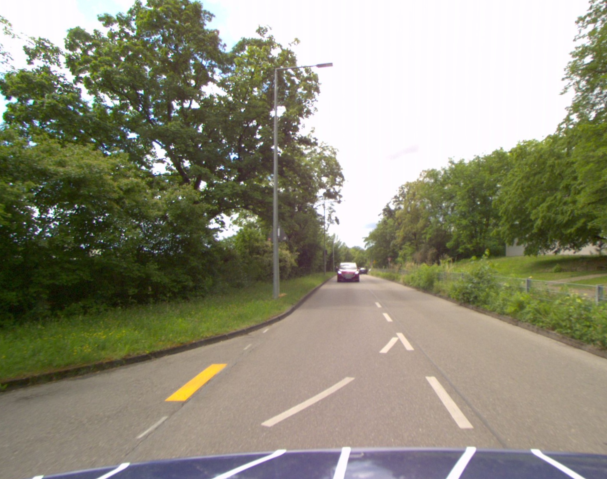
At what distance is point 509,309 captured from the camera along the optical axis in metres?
8.45

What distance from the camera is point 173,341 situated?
24.1 ft

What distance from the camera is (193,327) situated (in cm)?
829

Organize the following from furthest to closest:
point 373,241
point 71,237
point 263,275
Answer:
point 373,241, point 263,275, point 71,237

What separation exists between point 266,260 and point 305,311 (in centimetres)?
1150

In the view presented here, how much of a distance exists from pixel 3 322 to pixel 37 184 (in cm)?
290

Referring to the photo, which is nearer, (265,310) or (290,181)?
(265,310)

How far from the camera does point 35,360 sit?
6113 mm

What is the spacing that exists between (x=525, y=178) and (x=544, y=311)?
2020 cm

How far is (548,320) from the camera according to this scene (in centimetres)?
683

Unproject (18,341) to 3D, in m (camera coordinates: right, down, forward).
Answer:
(-5.07, 1.87, 7.23)

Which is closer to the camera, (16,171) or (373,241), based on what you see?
(16,171)

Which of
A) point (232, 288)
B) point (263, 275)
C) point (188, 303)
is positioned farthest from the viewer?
point (263, 275)

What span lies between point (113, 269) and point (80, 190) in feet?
7.56

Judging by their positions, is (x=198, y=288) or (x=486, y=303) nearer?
(x=486, y=303)

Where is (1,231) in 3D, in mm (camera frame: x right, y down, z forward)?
(-5247, -96, 7250)

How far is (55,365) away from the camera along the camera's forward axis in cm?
587

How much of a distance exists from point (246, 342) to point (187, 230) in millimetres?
5577

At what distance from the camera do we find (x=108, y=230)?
9636mm

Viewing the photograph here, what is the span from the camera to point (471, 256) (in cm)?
5065

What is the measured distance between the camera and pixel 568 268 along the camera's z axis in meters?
23.7

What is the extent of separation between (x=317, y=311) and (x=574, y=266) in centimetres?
2194

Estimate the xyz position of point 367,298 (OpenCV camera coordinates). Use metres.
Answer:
(2.98, 2.69, 16.31)
